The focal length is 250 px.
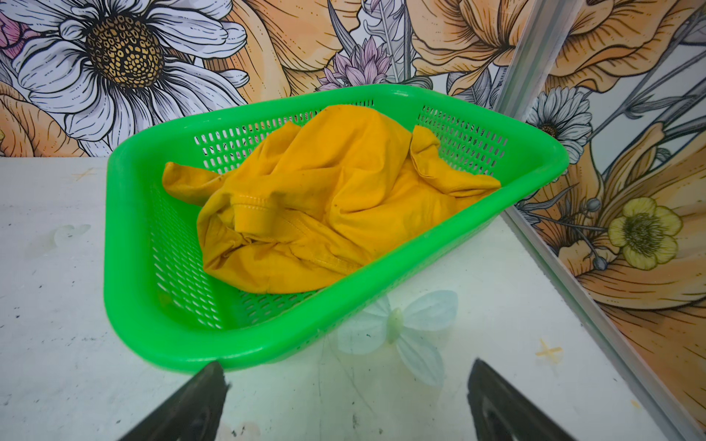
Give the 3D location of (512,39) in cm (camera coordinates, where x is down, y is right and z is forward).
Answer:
(-25.8, 23.6, 35.1)

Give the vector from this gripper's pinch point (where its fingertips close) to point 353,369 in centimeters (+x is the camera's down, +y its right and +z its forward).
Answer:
(4.5, 0.7, 9.2)

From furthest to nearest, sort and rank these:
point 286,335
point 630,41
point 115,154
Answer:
point 630,41, point 115,154, point 286,335

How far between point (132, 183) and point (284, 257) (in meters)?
0.13

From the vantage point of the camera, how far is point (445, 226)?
151mm

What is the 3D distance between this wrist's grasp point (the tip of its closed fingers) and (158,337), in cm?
7.8

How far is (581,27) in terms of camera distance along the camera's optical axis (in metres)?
0.30

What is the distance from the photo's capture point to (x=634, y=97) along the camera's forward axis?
0.817ft

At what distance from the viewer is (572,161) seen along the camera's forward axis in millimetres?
313

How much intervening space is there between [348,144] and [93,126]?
43.3 cm

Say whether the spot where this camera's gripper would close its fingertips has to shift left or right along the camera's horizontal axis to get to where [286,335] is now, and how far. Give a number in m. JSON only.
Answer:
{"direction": "left", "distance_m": 0.024}

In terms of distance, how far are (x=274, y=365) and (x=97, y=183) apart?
36.9 cm

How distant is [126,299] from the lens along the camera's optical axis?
113 mm

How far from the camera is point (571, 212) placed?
31.4 cm

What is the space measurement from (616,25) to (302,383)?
45.2 centimetres

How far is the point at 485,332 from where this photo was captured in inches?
8.19

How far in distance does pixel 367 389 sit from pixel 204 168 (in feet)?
0.88

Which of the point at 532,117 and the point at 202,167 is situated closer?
the point at 202,167

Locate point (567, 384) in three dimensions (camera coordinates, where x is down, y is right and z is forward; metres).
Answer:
(0.104, 0.164, 0.182)

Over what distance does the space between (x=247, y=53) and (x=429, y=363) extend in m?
0.42

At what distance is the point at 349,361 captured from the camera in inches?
7.45

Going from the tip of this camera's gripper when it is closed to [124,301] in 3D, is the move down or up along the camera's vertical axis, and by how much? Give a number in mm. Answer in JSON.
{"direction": "up", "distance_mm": 22}

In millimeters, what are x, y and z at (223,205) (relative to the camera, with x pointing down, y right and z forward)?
(-23, -107, 215)

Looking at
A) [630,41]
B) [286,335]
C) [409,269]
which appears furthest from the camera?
[630,41]

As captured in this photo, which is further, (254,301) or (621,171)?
(621,171)

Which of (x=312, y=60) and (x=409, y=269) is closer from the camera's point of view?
(x=409, y=269)

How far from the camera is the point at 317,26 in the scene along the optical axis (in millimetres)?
332
